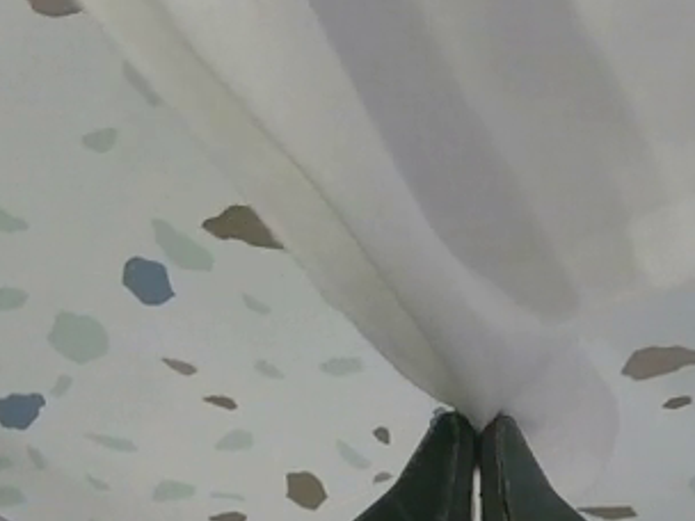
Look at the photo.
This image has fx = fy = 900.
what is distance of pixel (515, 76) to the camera 17 cm.
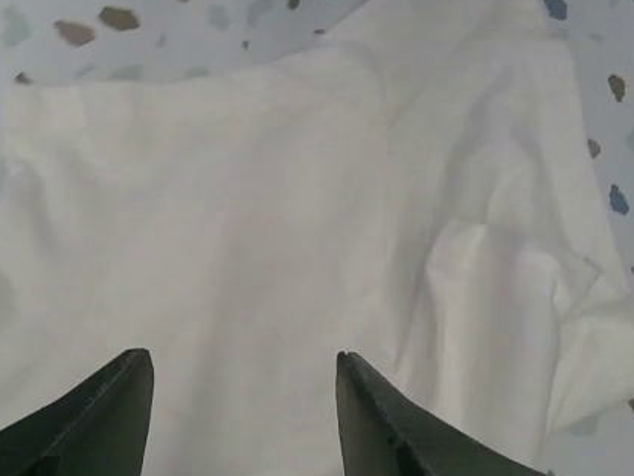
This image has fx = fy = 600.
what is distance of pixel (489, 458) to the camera 8 cm.
